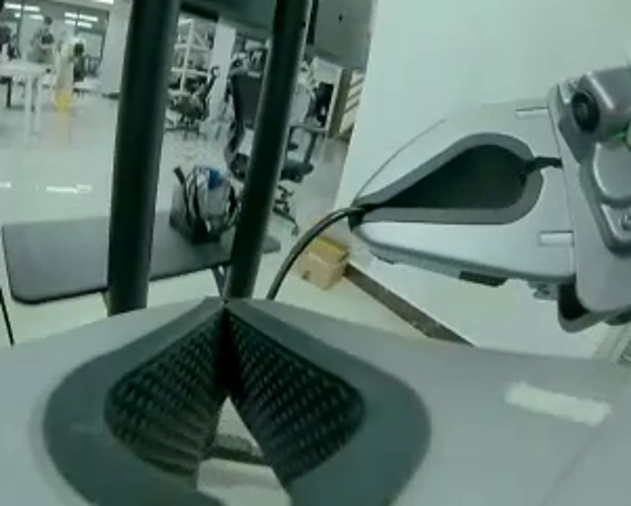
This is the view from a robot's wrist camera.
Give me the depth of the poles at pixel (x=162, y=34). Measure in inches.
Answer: 8.3
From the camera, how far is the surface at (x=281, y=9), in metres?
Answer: 0.331
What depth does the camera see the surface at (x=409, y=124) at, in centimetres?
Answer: 143.1
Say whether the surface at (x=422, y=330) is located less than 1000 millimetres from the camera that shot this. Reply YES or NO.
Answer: NO
